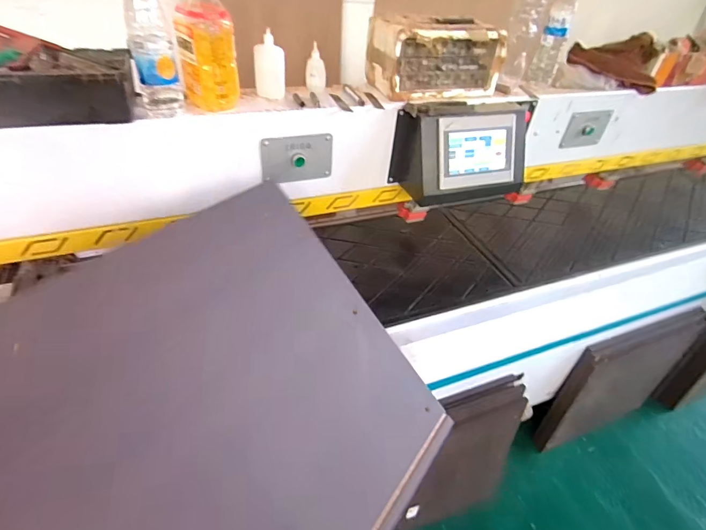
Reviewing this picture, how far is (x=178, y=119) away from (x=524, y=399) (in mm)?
1200

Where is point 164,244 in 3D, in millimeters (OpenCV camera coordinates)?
(-281, -31, 590)

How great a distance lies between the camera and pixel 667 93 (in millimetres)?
1131

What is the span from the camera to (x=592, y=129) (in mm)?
1092

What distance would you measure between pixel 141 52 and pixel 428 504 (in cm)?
152.5

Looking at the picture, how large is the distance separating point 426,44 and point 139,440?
2.764 feet

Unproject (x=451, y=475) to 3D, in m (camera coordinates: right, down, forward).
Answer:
(0.358, 0.761, 1.429)

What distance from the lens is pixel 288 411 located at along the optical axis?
619 millimetres

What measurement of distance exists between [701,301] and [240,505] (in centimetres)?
181.7

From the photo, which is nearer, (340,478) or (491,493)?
(340,478)

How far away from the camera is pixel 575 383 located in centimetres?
146.0

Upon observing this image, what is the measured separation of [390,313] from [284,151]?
481 millimetres

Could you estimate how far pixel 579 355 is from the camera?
136.8cm

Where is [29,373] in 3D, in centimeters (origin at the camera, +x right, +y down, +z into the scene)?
(-37.3, 12.5, 45.7)

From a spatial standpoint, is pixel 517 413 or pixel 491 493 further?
pixel 491 493

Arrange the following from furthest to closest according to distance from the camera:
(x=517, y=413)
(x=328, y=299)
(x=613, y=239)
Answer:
(x=613, y=239) > (x=517, y=413) > (x=328, y=299)

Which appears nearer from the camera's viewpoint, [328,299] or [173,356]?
[173,356]

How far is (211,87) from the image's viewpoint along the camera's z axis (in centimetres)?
69.3

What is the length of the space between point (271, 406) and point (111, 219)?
510 millimetres

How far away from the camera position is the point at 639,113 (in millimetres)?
1156

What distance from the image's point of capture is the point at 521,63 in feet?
3.129

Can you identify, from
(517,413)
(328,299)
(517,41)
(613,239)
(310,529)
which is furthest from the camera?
(613,239)

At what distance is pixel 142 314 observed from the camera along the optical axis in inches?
22.05
